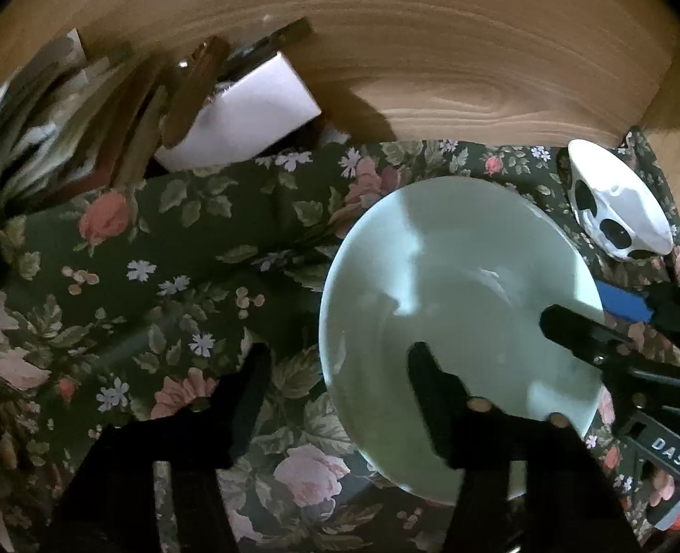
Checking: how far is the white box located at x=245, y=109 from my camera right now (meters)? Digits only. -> 0.096
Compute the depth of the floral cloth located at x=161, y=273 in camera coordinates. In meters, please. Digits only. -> 0.096
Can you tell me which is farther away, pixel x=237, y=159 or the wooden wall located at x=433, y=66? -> wooden wall located at x=433, y=66
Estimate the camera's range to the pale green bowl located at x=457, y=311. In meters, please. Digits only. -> 0.146
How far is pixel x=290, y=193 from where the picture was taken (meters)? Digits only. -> 0.115
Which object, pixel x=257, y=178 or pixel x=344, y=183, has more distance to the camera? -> pixel x=344, y=183
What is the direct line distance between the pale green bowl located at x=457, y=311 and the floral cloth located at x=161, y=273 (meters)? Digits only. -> 0.143
